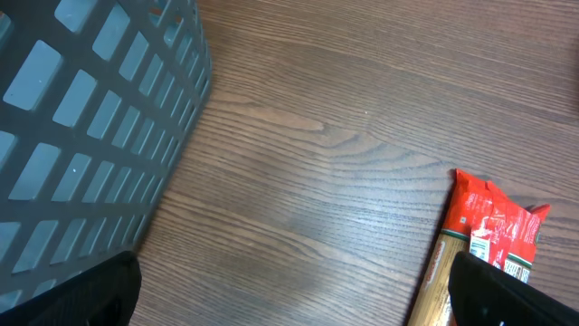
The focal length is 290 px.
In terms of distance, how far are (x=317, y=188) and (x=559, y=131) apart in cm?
27.4

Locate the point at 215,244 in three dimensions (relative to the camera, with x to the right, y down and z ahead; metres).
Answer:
(-0.078, 0.083, 0.305)

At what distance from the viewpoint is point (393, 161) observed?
0.317 metres

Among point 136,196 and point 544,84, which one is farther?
point 544,84

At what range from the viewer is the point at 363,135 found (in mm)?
323

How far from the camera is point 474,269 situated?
7.8 cm

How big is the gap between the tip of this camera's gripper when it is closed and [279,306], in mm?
226

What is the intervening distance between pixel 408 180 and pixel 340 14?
0.211 metres

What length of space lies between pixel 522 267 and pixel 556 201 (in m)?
0.101

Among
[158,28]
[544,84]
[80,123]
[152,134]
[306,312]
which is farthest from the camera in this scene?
[544,84]

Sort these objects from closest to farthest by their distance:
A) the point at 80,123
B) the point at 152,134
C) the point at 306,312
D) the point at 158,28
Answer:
the point at 80,123, the point at 158,28, the point at 152,134, the point at 306,312

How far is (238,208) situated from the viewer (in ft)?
1.022

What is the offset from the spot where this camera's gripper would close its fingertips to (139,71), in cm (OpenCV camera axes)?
(-8.8, -8.8, 7.6)

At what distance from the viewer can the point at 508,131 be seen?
0.321 meters

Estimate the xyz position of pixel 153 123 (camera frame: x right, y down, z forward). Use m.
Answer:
(-0.099, -0.029, 0.211)

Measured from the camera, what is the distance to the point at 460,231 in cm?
27.5

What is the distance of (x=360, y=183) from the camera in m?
0.314

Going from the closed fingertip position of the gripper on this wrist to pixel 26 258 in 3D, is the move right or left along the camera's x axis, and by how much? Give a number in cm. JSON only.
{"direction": "left", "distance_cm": 12.7}

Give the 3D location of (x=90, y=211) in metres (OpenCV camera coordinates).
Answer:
(-0.122, 0.029, 0.178)

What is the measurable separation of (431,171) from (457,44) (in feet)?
0.515

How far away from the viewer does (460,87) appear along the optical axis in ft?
1.088

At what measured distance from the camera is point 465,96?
330mm

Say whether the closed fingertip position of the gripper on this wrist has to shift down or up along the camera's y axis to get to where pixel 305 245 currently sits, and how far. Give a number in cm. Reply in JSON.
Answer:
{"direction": "down", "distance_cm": 5.0}

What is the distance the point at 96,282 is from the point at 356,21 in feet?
1.197

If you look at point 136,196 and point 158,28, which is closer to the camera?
point 158,28

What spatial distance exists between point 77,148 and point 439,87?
342mm

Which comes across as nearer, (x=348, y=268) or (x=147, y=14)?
(x=147, y=14)
